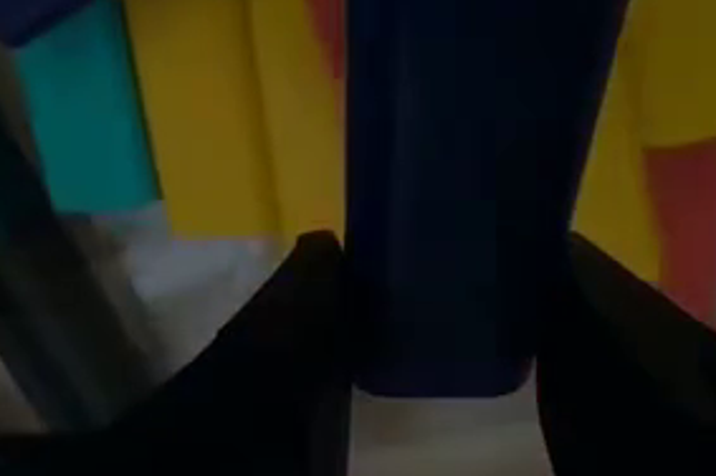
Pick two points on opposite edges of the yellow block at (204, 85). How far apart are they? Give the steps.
Actual size ≈ 2.4 cm
Opposite edges: (143, 97), (255, 76)
Size in pixels = sqrt((255 - 143)^2 + (97 - 76)^2) = 114 px
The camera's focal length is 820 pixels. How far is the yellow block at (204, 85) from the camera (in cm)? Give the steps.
Depth = focal length * actual size / size in pixels = 820 * 2.4 / 114 = 17.3 cm
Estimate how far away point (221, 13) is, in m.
0.161
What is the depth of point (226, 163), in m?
0.172
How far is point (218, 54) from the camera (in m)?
0.164
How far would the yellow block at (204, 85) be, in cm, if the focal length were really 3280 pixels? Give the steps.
Depth = focal length * actual size / size in pixels = 3280 * 2.4 / 114 = 69.1 cm
